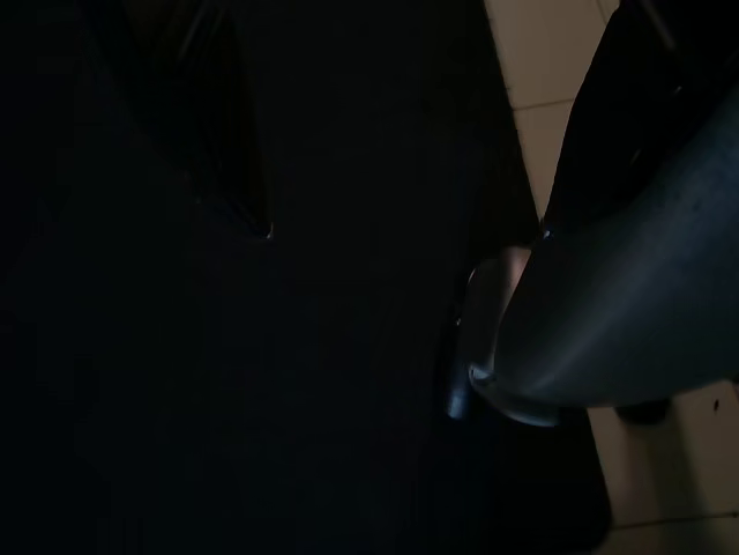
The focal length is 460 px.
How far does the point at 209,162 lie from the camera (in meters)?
0.082

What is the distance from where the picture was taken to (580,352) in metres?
0.103

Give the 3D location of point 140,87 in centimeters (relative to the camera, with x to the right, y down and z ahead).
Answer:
(-3.4, -2.9, 6.8)

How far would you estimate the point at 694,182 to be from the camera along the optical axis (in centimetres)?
6.7

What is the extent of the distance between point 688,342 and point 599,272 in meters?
0.022

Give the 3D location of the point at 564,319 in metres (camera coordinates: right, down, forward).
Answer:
(0.045, 0.009, 0.104)

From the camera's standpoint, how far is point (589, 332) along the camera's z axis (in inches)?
3.81

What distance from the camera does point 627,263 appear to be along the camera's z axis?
0.080m

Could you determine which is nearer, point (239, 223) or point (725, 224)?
point (725, 224)

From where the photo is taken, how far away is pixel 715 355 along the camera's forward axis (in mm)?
87

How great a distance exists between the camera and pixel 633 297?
0.082 metres

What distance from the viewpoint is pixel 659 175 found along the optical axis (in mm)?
71

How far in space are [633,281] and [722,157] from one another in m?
0.024

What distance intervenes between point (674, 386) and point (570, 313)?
0.097ft

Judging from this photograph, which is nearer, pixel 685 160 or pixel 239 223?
pixel 685 160

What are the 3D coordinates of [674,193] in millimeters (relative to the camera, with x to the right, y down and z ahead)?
(47, -13, 70)

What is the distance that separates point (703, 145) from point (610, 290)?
30 mm

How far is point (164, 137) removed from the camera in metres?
0.076
